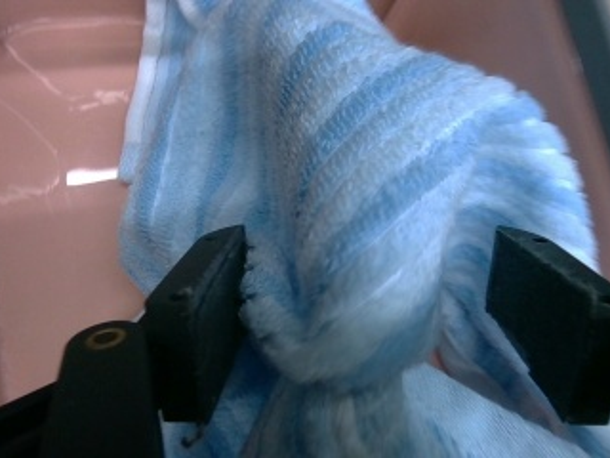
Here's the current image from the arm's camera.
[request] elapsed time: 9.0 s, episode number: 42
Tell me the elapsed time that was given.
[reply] The elapsed time given is 9.0 s.
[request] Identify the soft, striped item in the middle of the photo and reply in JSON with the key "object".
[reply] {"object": "towel"}
[request] How far does pixel (x=273, y=333) lie from the point of view of this shot? (Unit: m)
[reply] 0.073 metres
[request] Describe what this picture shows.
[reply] A blue and white striped cloth is bunched up between two black gripper fingers, over a glossy pinkish-brown surface.
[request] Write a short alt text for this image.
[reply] Close-up of crumpled striped fabric between the dark fingers of a gripper.
